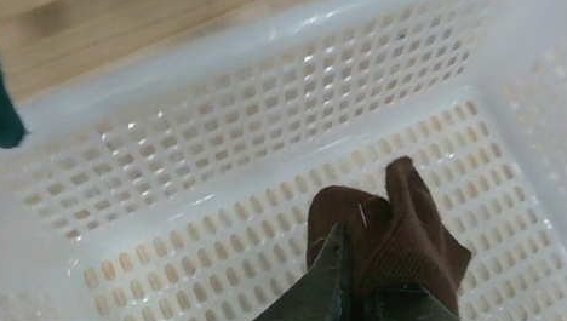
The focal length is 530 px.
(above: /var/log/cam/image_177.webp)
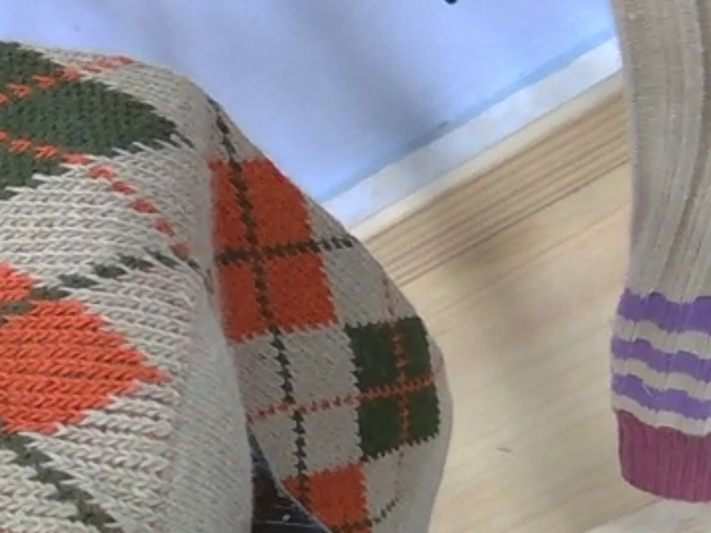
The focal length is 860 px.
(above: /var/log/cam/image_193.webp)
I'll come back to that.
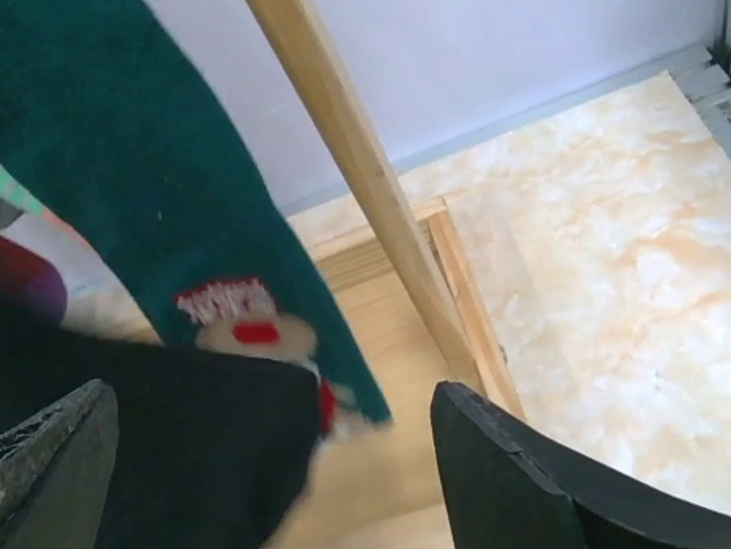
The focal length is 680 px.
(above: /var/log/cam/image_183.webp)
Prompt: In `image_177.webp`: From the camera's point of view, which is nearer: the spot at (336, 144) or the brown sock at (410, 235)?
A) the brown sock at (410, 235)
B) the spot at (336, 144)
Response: A)

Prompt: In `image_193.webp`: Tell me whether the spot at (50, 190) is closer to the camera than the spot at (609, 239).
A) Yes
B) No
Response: A)

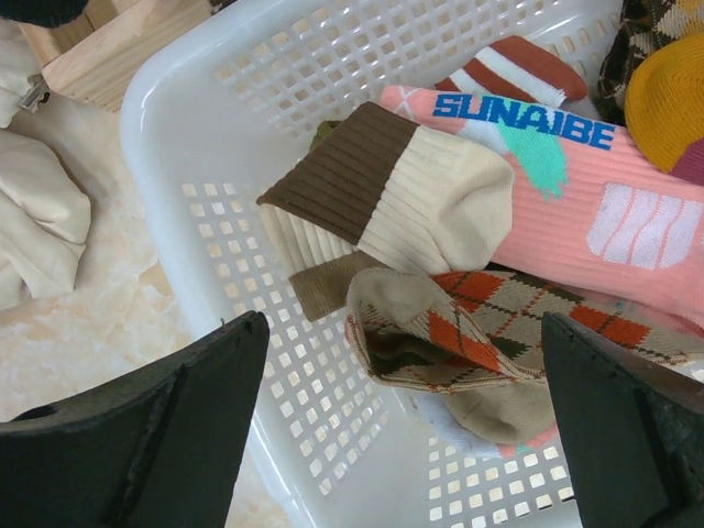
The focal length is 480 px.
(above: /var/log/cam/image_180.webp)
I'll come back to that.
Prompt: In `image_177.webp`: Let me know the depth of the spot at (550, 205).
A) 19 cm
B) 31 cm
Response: B)

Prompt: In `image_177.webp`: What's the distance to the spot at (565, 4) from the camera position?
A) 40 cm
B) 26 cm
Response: B)

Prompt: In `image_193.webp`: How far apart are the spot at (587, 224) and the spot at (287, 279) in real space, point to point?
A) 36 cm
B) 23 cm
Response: A)

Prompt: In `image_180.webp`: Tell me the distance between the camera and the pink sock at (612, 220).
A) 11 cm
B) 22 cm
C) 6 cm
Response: B)

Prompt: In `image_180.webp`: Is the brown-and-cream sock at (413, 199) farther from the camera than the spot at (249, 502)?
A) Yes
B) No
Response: B)

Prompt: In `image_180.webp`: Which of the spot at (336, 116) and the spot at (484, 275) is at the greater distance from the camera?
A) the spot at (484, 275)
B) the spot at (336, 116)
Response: B)

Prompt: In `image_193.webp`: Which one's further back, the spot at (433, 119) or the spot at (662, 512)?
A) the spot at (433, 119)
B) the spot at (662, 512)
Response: A)

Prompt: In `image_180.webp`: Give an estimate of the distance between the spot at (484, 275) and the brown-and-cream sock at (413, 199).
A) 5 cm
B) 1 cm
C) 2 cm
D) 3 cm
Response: A)

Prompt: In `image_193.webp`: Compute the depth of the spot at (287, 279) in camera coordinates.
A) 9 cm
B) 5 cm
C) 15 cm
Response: C)

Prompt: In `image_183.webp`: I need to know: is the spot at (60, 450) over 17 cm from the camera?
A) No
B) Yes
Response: A)

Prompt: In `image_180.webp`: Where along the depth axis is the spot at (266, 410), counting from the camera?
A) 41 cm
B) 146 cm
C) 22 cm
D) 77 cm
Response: C)

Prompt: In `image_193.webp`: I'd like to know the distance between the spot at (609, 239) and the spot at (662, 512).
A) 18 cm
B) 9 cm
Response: A)

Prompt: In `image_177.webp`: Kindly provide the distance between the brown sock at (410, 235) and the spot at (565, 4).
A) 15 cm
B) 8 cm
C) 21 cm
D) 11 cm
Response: C)

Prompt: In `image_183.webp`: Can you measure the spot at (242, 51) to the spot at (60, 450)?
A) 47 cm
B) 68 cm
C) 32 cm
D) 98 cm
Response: A)

